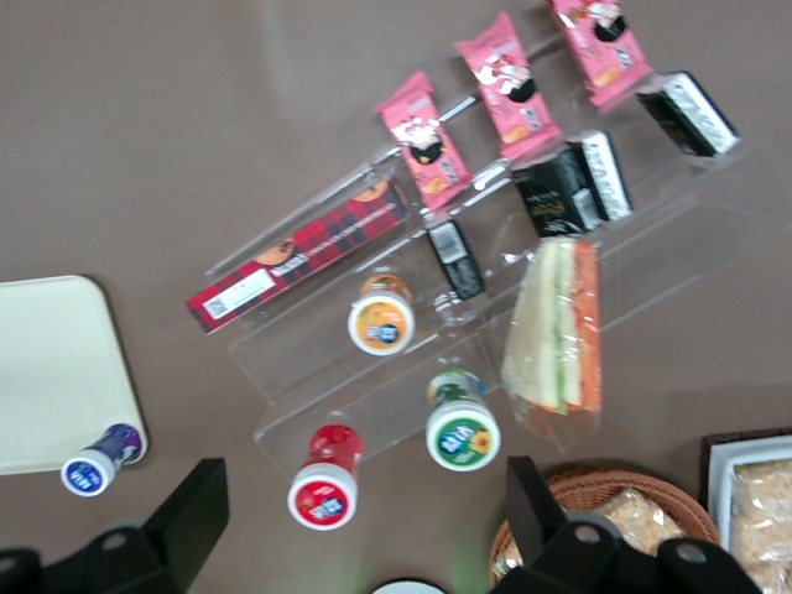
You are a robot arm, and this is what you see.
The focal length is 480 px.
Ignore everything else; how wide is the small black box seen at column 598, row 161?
About 0.027 metres.
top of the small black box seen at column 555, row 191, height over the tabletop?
About 0.145 metres.
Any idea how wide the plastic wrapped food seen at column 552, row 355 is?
About 0.067 metres.
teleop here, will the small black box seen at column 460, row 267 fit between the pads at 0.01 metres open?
No.
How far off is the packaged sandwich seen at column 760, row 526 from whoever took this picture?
About 0.587 metres.
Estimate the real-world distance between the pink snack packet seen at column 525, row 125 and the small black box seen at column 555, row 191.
About 0.094 metres.
